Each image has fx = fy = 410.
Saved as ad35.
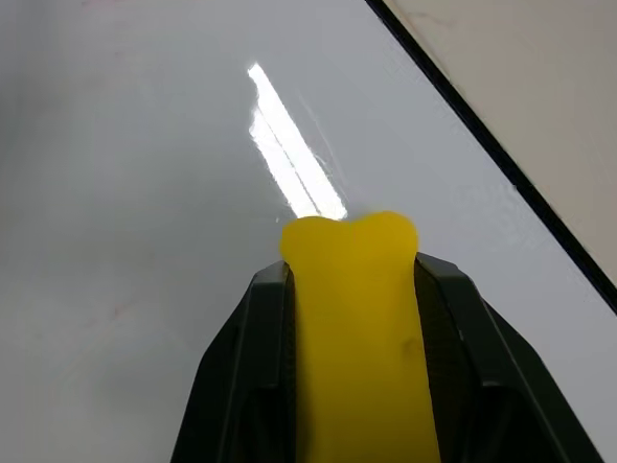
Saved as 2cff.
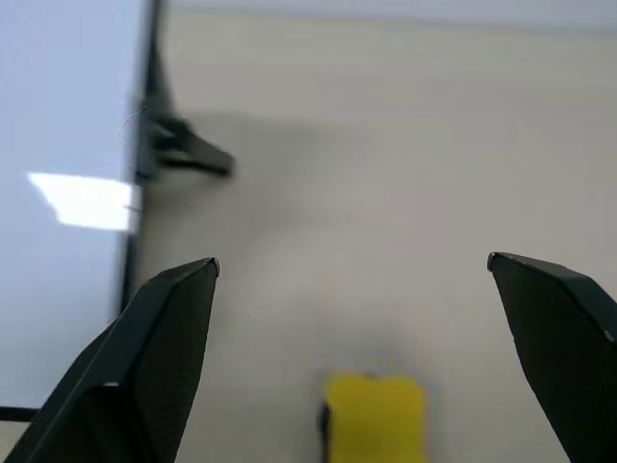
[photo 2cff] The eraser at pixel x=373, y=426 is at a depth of 0.142 meters.
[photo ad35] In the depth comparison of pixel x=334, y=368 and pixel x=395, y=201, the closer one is pixel x=334, y=368.
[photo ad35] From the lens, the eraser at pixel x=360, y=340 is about 0.084 meters away.
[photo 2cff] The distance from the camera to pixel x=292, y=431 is 0.151 meters.
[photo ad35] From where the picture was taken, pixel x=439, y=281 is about 0.079 meters away.
